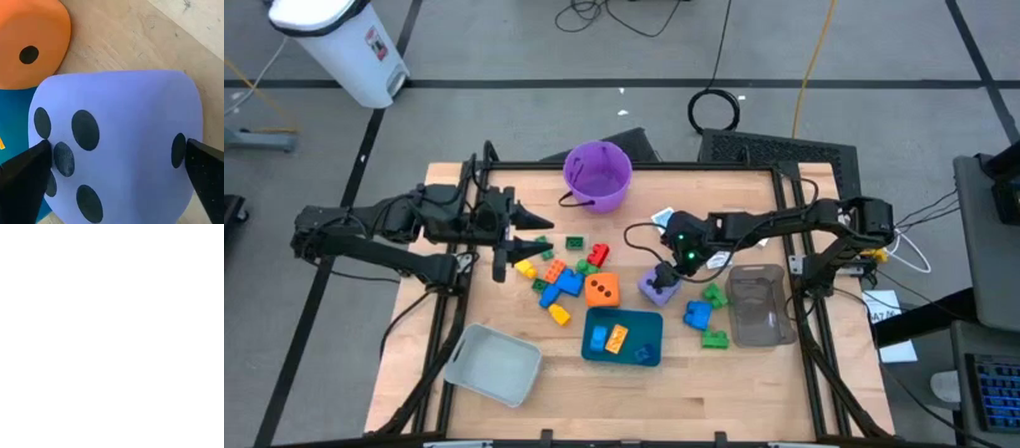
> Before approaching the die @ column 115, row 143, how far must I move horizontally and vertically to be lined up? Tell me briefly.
You'd go 0.1 inches left and 0.7 inches up.
